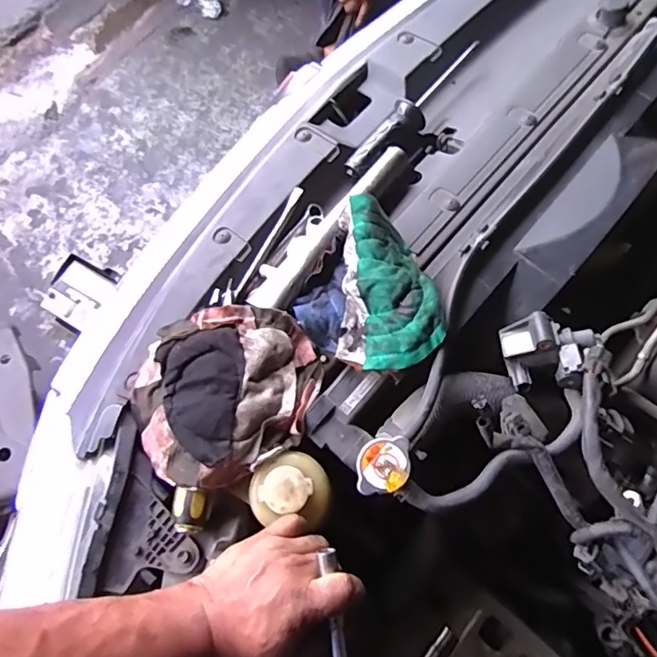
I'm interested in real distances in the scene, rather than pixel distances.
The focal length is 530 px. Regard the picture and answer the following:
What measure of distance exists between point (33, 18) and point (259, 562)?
2656mm

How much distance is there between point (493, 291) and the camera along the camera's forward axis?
519 mm

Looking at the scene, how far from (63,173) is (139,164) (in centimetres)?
27.1

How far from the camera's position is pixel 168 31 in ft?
7.22

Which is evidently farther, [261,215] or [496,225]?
[261,215]

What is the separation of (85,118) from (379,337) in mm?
2003

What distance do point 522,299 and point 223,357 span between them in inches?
11.82

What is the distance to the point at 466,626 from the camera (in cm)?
59.8

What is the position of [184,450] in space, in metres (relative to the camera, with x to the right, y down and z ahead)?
(-0.129, 0.109, 0.471)

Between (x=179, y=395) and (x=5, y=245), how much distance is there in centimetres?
171.0

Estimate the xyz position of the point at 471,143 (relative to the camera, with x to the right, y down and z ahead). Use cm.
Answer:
(16.8, -21.7, 61.7)

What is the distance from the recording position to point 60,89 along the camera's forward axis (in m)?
2.21

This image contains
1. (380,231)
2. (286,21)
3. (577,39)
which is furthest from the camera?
(286,21)

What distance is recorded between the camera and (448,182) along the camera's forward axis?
1.956ft

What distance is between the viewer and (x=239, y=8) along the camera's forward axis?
2254mm

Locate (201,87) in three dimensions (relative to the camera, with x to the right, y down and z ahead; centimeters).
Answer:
(-49.2, -93.6, 203.7)

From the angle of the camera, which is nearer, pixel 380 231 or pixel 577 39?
pixel 380 231

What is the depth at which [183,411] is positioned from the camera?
48.3 centimetres

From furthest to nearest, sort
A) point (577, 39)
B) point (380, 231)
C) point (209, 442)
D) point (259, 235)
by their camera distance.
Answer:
point (577, 39) → point (259, 235) → point (380, 231) → point (209, 442)

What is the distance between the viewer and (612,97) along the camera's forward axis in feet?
1.86

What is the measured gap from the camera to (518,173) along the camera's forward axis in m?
0.57

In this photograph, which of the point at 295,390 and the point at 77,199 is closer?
the point at 295,390

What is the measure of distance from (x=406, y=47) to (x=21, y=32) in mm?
2212
